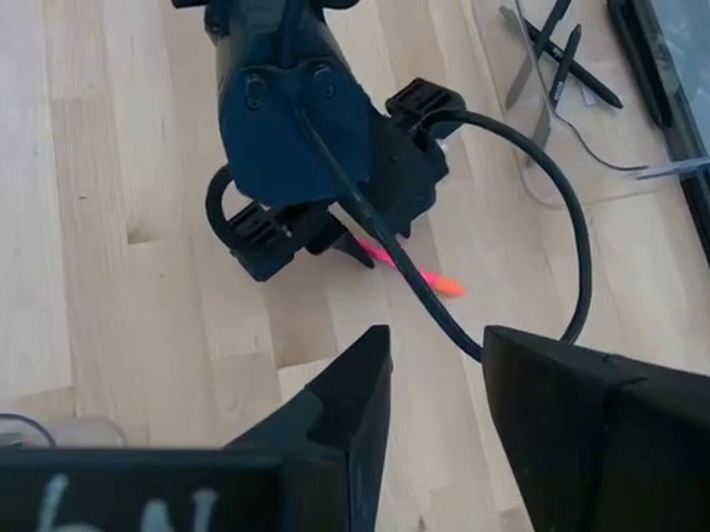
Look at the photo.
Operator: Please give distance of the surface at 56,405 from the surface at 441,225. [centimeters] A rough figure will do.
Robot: 32 cm.
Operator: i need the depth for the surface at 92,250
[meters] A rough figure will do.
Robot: 0.38 m.
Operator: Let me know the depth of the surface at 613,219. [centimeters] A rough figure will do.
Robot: 42 cm.
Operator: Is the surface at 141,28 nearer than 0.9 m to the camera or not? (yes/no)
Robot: Yes.
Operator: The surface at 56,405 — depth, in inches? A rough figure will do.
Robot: 14 in.
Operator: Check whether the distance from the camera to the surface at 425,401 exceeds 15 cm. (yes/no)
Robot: Yes.
